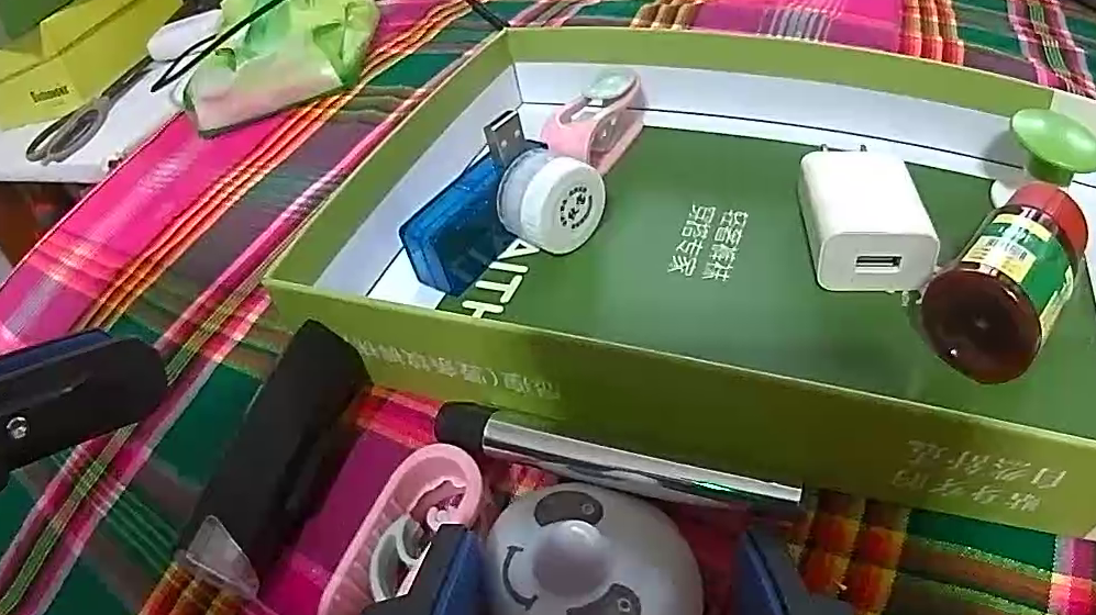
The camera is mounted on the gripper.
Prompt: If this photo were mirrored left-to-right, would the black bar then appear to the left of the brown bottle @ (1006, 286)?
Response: no

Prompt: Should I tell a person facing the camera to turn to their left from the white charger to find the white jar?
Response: no

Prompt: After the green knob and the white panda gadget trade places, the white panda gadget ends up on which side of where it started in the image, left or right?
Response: right

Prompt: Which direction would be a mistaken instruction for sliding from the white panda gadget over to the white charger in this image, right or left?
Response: left

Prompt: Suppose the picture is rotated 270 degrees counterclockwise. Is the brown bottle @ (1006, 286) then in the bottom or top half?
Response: bottom

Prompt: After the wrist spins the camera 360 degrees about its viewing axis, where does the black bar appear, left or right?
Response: left

